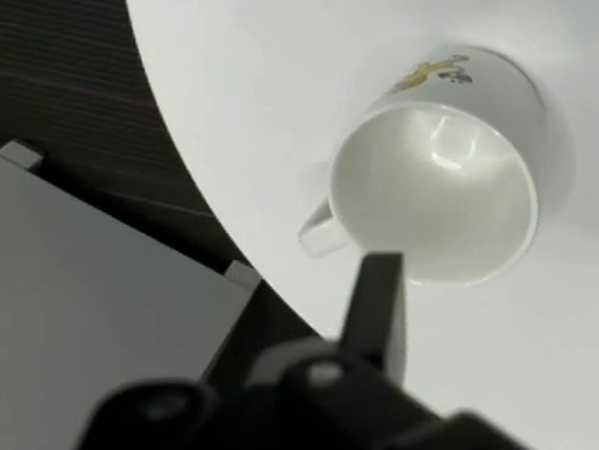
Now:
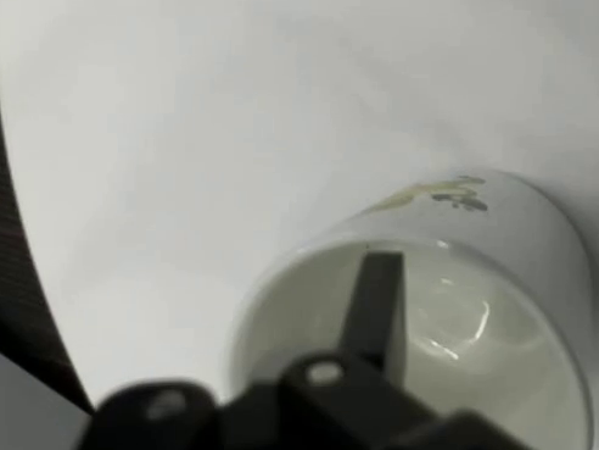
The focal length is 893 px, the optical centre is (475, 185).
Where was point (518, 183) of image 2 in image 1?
[490, 56]
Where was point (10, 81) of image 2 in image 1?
[142, 8]
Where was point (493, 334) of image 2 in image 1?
[480, 152]
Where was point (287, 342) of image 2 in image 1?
[362, 169]
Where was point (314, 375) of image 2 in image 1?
on the gripper
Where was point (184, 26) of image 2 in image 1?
out of view
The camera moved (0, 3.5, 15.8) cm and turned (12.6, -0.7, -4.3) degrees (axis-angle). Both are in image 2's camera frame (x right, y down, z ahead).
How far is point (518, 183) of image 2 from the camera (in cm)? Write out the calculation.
Match in image 1: (490, 56)
Lens distortion: small
Corrected for the turn = (490, 56) rotated by (-12.6, 0.7, 4.3) degrees = (503, 255)
Shift in y = 255 − 183 = 72 px
Pixels from centre = 255 − 185 = 70 px
Depth = (focal length × move down − pixels from centre × move ahead) / shift = (893 × 3.5 − 70 × 15.8) / 72 = (3125.5 − 1106) / 72 = 2019.5 / 72 = 28.0 cm
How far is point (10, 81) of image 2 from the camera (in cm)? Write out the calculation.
Match in image 1: (142, 8)
Lens distortion: small
Corrected for the turn = (142, 8) rotated by (-12.6, 0.7, 4.3) degrees = (168, 183)
Shift in x = 168 − 10 = 158 px
Pixels from centre = 168 − 475 = -307 px
Depth = (focal length × move right − pixels from centre × move ahead) / shift = (893 × 0 − (-307) × 15.8) / 158 = (0 − (-4850.6)) / 158 = 4850.6 / 158 = 30.7 cm
